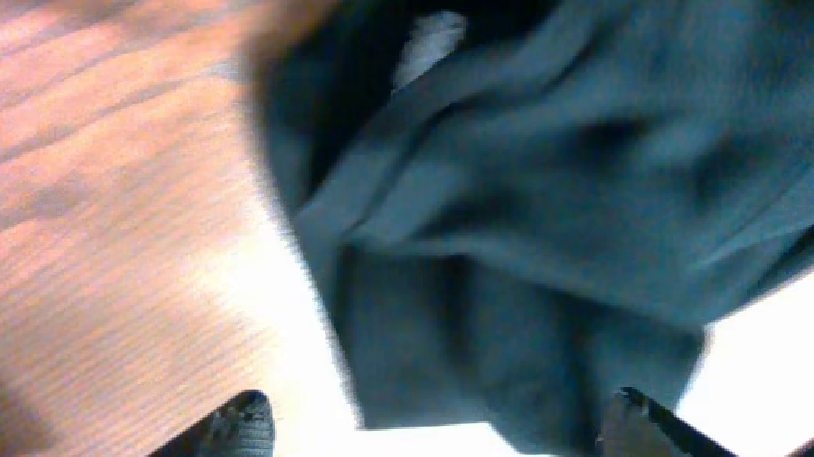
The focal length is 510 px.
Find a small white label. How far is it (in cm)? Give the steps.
Location: (434, 41)
Endpoints: (391, 78), (456, 13)
Size in pixels = √((456 − 391)² + (78 − 13)²) = 92 px
Actual size ≈ 3.3 cm
Depth = focal length × actual size ÷ size in pixels = 510 × 3.3 ÷ 92 = 18.3 cm
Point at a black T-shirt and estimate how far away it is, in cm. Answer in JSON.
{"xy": [561, 221], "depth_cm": 21.9}
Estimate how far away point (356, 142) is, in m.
0.185
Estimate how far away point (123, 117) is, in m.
0.169
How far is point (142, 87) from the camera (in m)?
0.167
